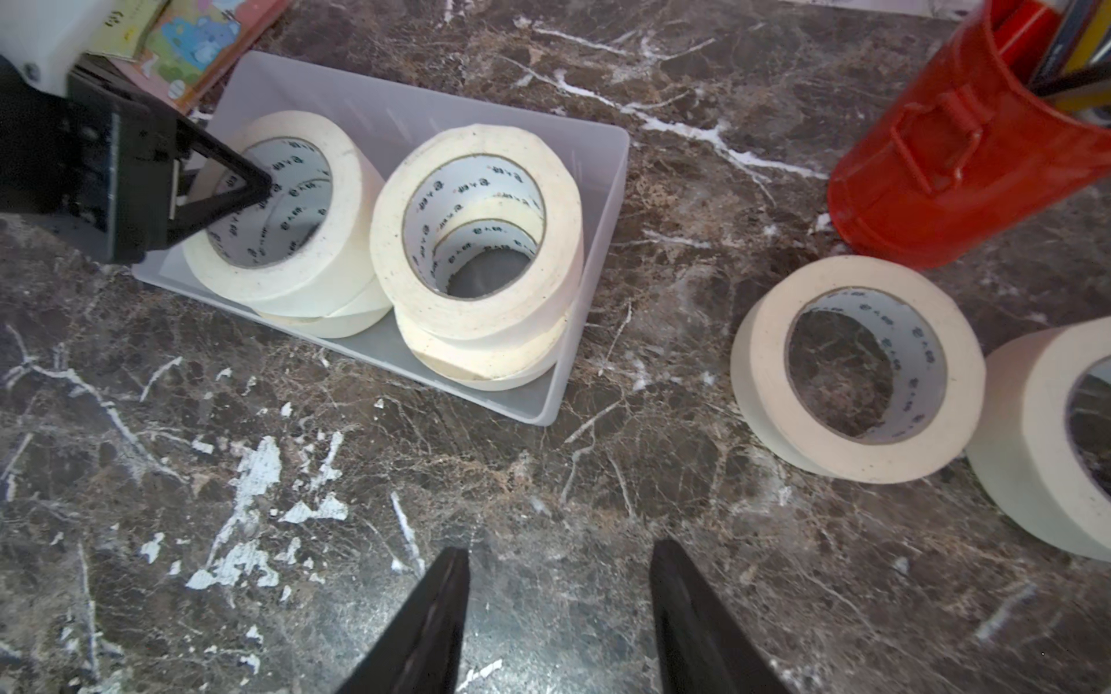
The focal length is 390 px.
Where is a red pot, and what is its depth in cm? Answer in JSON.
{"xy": [962, 150], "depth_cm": 17.5}
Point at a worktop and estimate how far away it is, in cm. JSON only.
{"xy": [541, 481], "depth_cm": 25.3}
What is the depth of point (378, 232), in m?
0.216
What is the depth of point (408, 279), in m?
0.207
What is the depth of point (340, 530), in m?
0.262
